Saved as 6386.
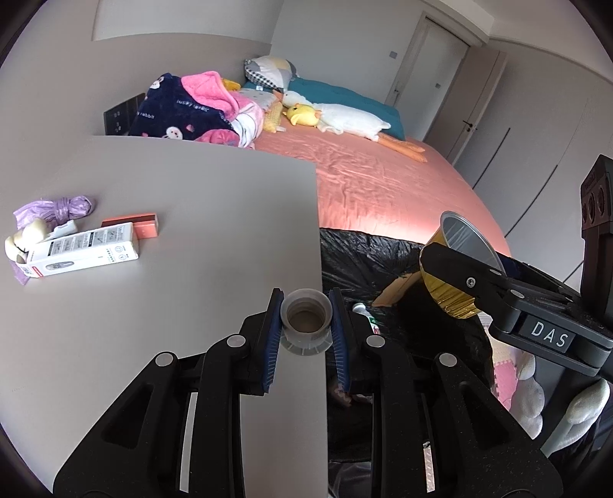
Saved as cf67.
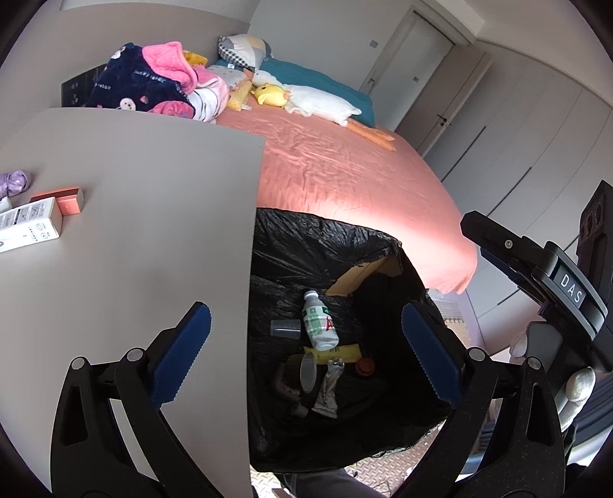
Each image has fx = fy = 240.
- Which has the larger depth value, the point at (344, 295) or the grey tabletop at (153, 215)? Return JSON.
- {"estimate": "point at (344, 295)"}
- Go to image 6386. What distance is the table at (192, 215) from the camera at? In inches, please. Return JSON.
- {"estimate_in": 10}
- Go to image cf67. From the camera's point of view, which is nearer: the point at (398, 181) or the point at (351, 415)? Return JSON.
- {"estimate": "point at (351, 415)"}
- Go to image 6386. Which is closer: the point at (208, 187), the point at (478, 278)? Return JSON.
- {"estimate": "point at (478, 278)"}
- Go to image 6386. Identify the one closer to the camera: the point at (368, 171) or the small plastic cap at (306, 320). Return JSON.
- {"estimate": "small plastic cap at (306, 320)"}
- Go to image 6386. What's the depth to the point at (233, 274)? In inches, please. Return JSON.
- {"estimate_in": 8}
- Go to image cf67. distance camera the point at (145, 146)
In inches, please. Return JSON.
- {"estimate_in": 9}
